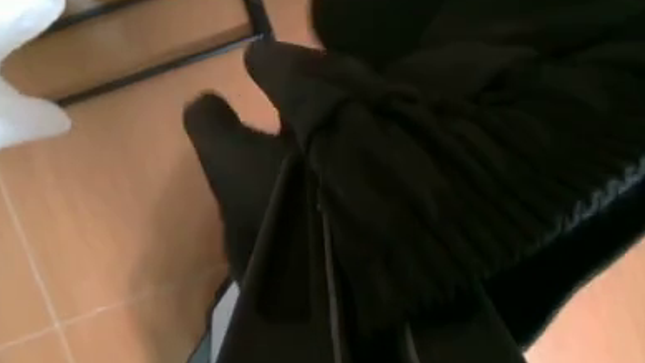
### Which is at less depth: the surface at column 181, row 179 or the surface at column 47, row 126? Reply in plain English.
The surface at column 47, row 126, it seems.

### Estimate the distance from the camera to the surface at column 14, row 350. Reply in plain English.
That's 1.22 m.

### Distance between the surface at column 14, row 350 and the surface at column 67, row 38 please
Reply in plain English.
Roughly 0.72 m.

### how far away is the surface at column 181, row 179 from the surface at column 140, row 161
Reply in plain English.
That's roughly 0.10 m.

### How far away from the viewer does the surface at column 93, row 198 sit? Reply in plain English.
Roughly 1.23 m from the viewpoint.

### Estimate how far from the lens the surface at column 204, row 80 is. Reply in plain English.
It's about 1.25 m away.

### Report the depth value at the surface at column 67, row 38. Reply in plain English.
The depth is 1.20 m.

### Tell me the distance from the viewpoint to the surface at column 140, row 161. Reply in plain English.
About 1.24 m.

